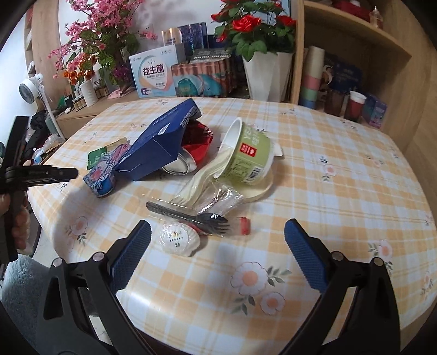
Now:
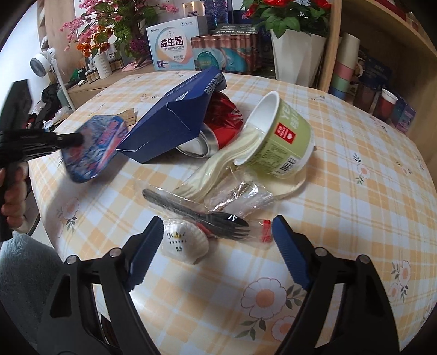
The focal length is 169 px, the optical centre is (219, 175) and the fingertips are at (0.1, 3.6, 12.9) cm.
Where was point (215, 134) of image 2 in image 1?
[191, 154]
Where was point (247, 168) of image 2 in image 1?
[223, 179]
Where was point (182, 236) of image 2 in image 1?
[179, 234]
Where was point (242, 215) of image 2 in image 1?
[222, 214]
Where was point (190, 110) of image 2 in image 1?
[170, 140]
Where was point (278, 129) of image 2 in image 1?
[242, 147]
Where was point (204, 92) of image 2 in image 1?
[180, 126]
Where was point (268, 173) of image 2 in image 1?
[240, 182]
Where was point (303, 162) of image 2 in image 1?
[266, 170]
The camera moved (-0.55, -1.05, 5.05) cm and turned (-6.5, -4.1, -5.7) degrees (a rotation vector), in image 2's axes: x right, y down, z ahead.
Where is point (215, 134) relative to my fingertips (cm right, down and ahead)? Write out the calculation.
Match in image 1: (191, 154)
Lens distortion: small
With the camera's turn undone = (191, 154) rotated by (6.5, 4.1, 5.7) degrees = (206, 132)
Shift in x = 206 - 215 = -9 px, too small to triangulate
Depth ≈ 18.3 cm
Right of the camera = (x - centre x) × depth / focal length = (215 - 219) × 18.3 / 169 = -0.4 cm
Down from the camera = (y - centre y) × depth / focal length = (134 - 175) × 18.3 / 169 = -4.4 cm
Offset = (right, down, depth) - fingertips = (-0.4, -4.4, 18.3) - (0.1, 3.6, 12.9) = (-0.5, -8.0, 5.4) cm
Between the fingers? no
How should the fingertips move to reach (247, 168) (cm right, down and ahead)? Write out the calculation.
Match in image 1: (223, 179)
Lens distortion: small
With the camera's turn undone = (223, 179) rotated by (6.5, 4.1, 5.7) degrees = (236, 161)
Shift in x = 236 - 247 = -11 px
Pixels from centre = 236 - 219 = 17 px
Depth = (focal length × move right - pixels from centre × move ahead) / shift = (169 × (-0.55) - 17 × 5.05) / (-11) = (-92.95 - 85.85) / (-11) = -178.8 / (-11) = 16.3 cm
Right of the camera = (x - centre x) × depth / focal length = (247 - 219) × 16.3 / 169 = 2.7 cm
Down from the camera = (y - centre y) × depth / focal length = (168 - 175) × 16.3 / 169 = -0.7 cm
Offset = (right, down, depth) - fingertips = (2.7, -0.7, 16.3) - (0.1, 3.6, 12.9) = (2.6, -4.3, 3.4) cm
Between the fingers? no
